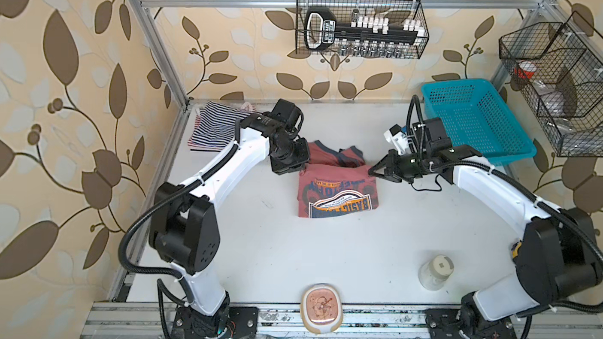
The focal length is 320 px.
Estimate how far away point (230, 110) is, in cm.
111.9
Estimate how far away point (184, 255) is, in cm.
47.1
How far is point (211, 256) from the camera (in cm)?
51.4
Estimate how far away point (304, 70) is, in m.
1.146
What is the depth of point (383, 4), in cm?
92.2
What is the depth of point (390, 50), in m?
0.893
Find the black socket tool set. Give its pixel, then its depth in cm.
(364, 36), 84.5 cm
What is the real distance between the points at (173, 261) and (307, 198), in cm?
42.4
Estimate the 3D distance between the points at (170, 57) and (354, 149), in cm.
72.4
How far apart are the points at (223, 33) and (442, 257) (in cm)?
91.7
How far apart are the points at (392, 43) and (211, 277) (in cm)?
71.8
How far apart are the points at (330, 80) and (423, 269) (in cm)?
70.5
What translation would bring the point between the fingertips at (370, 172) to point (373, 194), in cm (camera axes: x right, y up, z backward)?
1.3, -6.5, -2.6
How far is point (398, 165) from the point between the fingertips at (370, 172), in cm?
10.6
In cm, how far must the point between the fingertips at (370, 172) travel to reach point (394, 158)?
10.7
